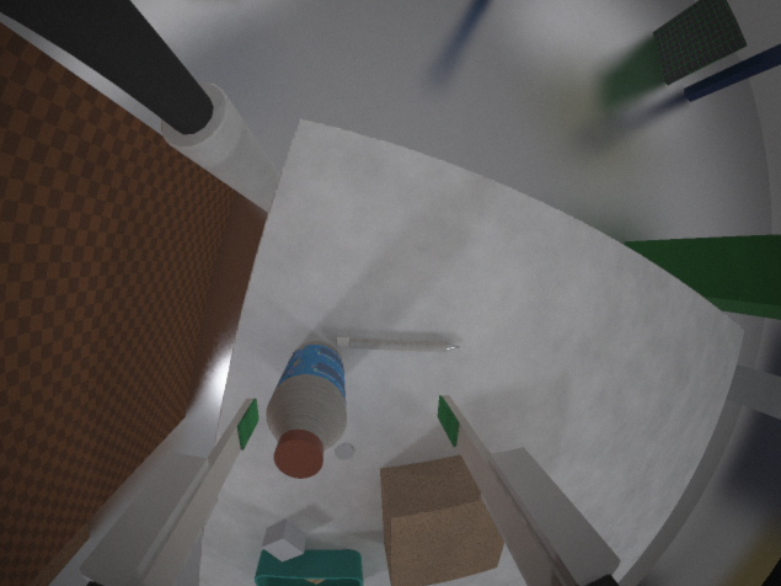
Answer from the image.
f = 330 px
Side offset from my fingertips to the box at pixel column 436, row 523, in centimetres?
9.6 cm right.
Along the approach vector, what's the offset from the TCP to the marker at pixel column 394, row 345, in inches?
Approximately 7.4 in.
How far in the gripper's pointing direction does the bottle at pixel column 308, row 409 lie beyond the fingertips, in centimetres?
Approximately 5.0 cm.
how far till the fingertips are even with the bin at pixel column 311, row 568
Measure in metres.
Approximately 0.148 m.
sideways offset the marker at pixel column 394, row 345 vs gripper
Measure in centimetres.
5.1 cm right.
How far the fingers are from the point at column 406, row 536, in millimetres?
Approximately 252 mm.
